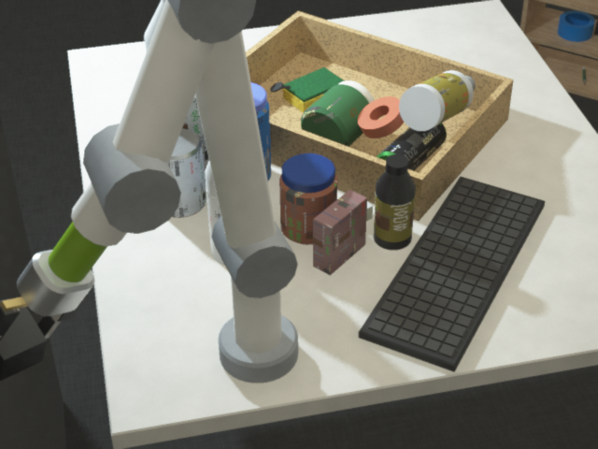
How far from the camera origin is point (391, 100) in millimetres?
1650

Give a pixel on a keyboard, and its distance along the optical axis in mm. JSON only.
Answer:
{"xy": [453, 273], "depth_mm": 1466}

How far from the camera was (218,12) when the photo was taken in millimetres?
1010

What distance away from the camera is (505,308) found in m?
1.440

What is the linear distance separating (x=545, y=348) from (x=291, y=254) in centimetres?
37.0

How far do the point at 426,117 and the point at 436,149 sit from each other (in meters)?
0.089

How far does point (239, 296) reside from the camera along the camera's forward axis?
50.51 inches

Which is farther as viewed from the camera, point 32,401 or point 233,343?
point 32,401

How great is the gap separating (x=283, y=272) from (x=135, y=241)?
36.7 centimetres

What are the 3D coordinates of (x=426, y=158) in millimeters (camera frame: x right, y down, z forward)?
(190, -98, 1643)

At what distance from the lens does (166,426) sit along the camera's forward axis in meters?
1.297

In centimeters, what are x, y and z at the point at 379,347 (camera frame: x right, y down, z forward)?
(10.2, 15.4, 138.8)

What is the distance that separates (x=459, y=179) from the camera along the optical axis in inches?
64.03

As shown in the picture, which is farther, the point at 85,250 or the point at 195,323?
the point at 195,323

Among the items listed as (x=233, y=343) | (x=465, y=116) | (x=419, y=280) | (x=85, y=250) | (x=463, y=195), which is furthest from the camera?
(x=465, y=116)

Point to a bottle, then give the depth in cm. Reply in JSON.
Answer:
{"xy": [394, 205], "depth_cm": 147.7}

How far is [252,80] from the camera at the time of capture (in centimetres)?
181.7

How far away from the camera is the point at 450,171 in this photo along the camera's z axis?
1.618 m

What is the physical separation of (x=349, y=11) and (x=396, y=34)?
6.303ft
